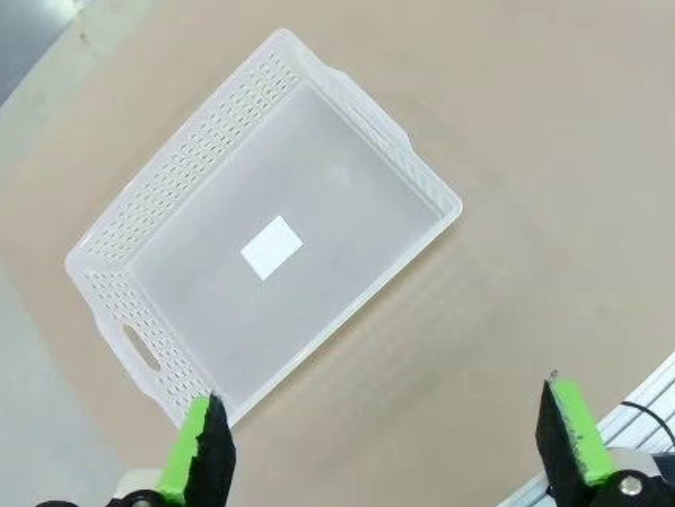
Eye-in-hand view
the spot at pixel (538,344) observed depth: 44.8 cm.
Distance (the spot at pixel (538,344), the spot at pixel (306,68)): 29.7 cm.
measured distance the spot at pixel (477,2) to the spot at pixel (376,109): 16.5 cm.
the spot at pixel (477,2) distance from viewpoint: 47.3 cm.
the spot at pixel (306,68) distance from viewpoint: 44.8 cm.
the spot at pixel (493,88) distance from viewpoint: 46.7 cm.
